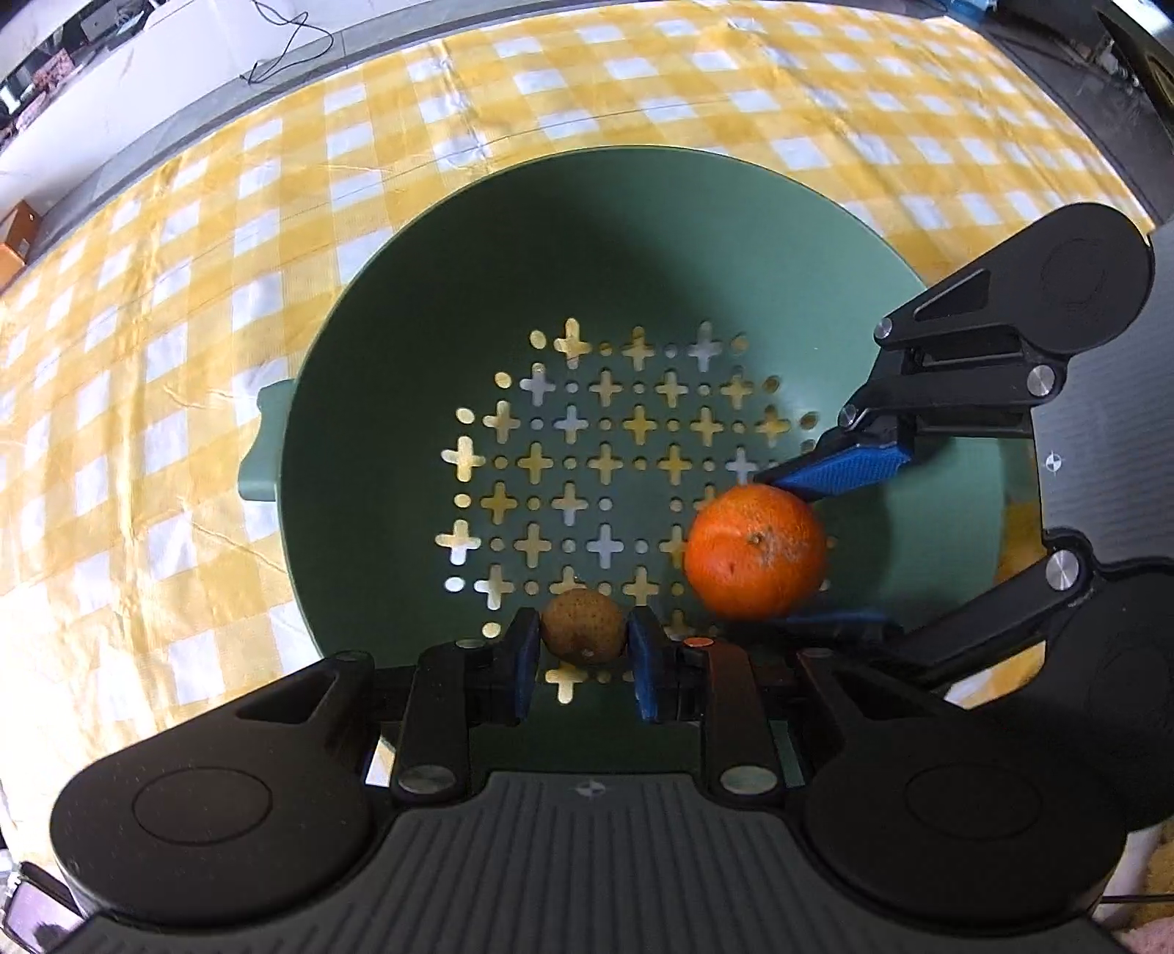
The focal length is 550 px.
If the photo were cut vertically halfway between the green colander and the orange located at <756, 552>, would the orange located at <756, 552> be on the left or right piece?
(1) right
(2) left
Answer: 1
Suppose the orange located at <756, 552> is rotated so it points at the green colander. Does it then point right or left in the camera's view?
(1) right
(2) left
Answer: 2
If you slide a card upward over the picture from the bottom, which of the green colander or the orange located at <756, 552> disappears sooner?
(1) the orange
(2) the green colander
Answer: 1
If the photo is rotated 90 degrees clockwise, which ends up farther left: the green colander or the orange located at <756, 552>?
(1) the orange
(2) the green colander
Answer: 1
